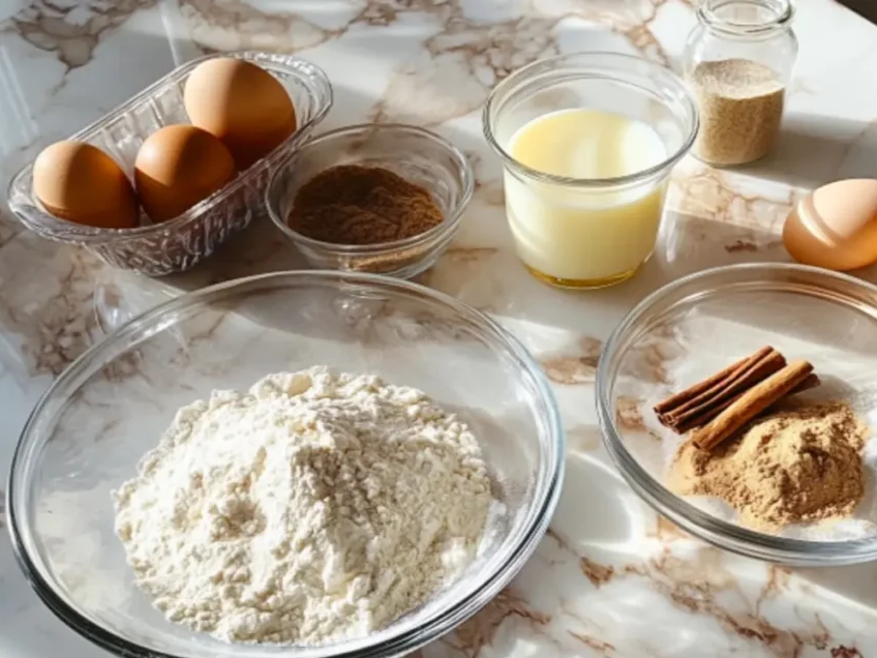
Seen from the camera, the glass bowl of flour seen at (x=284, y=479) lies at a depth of 538 mm.
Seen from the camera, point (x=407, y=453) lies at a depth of 563 mm.
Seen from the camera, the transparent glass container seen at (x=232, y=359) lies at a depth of 623 mm.
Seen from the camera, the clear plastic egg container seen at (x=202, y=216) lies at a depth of 629 mm.
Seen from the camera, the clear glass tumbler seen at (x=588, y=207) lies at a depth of 610 mm.
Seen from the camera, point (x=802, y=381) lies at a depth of 599 mm.
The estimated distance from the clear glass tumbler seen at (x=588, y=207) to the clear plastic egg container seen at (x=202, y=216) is 158 mm.
